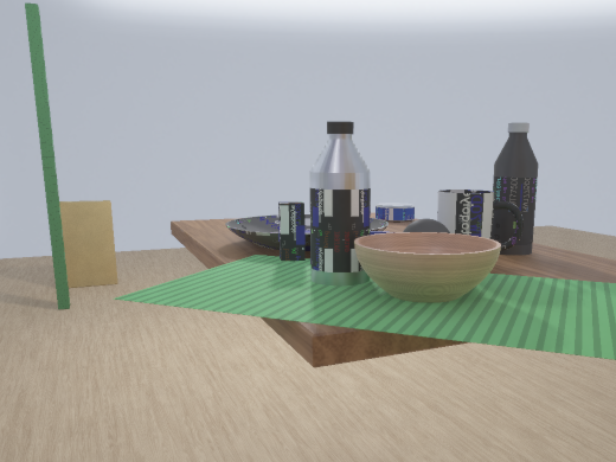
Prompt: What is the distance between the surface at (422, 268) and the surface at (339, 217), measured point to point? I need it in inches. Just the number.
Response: 5

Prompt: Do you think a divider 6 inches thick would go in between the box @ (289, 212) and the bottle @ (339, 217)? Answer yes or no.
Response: no

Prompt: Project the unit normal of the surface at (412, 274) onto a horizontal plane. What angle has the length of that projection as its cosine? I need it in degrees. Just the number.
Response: 26

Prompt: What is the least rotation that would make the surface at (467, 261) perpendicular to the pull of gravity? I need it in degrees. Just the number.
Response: 80

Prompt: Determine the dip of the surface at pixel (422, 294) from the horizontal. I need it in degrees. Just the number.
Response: 42

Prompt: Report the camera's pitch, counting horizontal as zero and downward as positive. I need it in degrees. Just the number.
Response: 8

